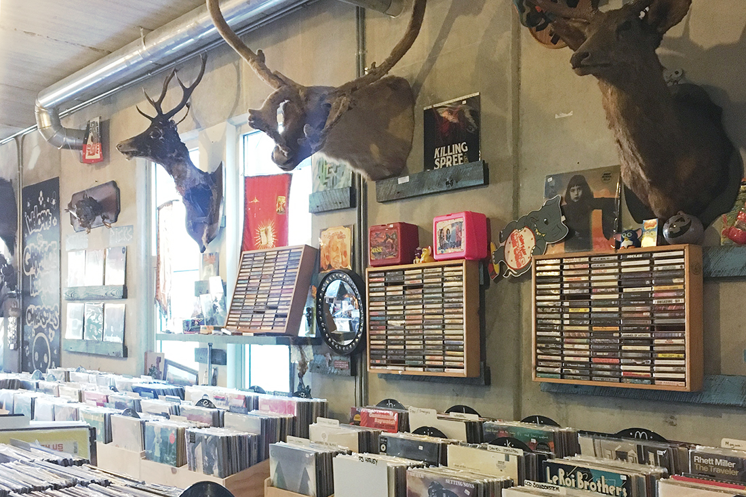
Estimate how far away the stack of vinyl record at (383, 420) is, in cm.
375.0
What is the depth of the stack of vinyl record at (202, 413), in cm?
422.7
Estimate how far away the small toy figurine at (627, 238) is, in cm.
308.4
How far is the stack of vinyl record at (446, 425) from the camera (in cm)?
338.5
